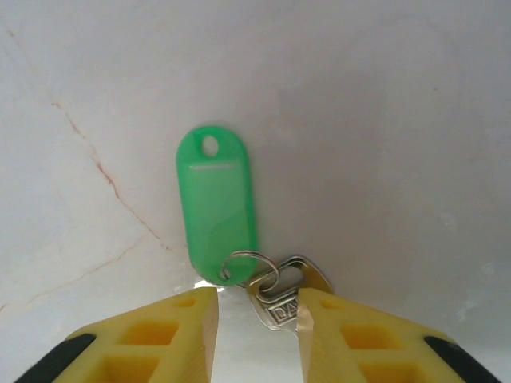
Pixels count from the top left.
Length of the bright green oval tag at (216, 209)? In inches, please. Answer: It measures roughly 2 in.
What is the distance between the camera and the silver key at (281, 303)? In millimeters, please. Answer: It's roughly 97 mm from the lens.
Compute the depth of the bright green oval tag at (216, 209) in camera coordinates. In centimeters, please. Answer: Estimated at 9 cm.
